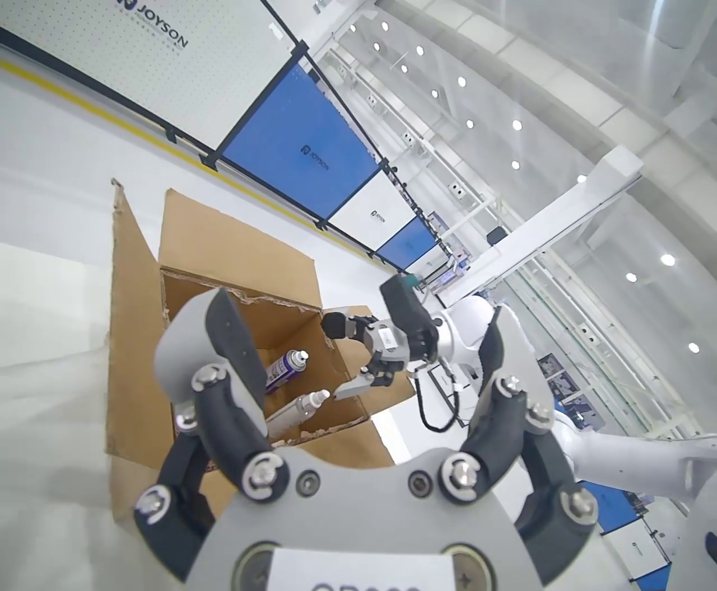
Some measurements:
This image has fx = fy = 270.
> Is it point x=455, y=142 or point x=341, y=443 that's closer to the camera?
point x=341, y=443
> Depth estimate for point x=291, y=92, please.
6.7 feet
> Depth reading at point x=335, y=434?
1.2 feet
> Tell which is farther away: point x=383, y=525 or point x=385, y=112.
point x=385, y=112
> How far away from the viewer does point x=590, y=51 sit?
10.1 feet
